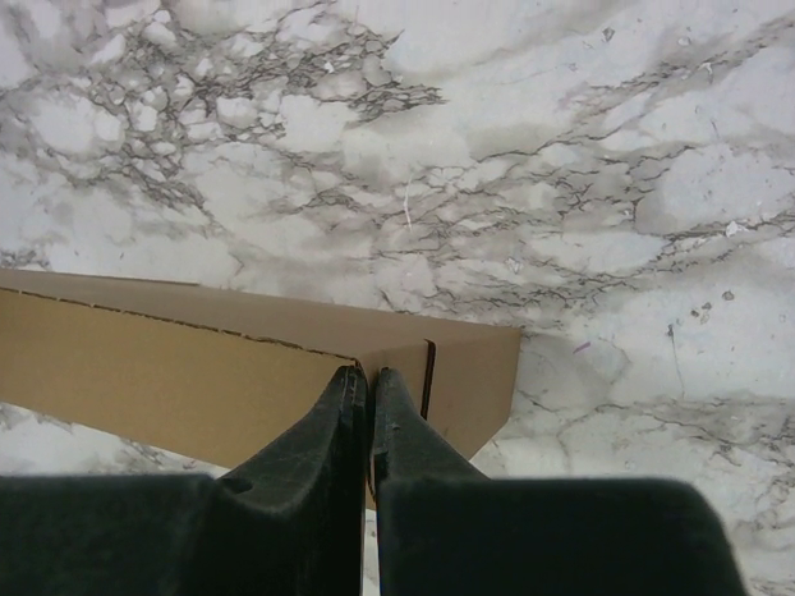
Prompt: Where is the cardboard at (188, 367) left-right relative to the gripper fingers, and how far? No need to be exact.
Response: The lateral move that lines the hand up with the cardboard at (188, 367) is 3 in to the left.

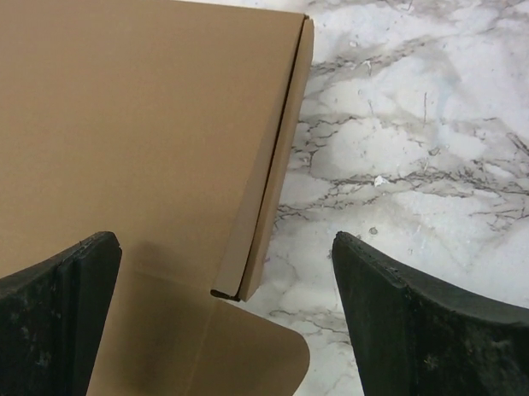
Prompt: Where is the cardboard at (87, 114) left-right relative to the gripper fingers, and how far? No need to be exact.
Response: The lateral move that lines the hand up with the cardboard at (87, 114) is 3 in to the left.

